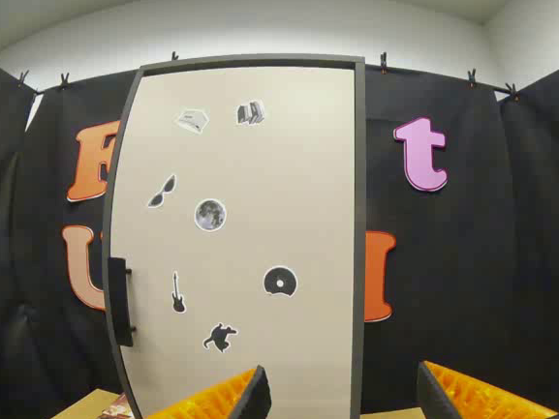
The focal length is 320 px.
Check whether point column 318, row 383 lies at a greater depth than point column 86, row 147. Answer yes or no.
no
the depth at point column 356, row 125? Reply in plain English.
I'd say 17.2 in.
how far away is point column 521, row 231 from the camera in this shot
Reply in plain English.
Somewhere near 36.4 in.
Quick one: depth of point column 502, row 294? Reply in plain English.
38.0 in, roughly.
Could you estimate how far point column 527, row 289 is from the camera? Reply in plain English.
Looks like 33.0 in.
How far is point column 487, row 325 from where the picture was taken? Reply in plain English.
Roughly 37.8 in from the viewpoint.
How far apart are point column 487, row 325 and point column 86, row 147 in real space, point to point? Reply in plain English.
That's roughly 70.1 in.
